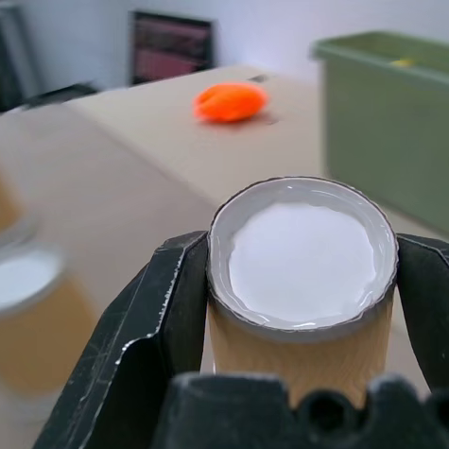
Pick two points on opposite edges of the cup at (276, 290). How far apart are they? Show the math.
Physical span ~ 4.5 cm
Endpoints: (210, 288), (392, 294)
Span in the image = sqrt((392 - 210)**2 + (294 - 288)**2) = 182 px
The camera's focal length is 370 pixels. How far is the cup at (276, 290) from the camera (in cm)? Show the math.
Distance = focal length * physical span / span in the image = 370 * 4.5 / 182 = 9.1 cm
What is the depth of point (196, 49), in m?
0.889
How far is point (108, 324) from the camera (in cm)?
6.2
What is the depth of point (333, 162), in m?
0.415
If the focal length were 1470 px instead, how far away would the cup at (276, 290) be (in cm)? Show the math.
Distance = focal length * physical span / span in the image = 1470 * 4.5 / 182 = 36.3 cm
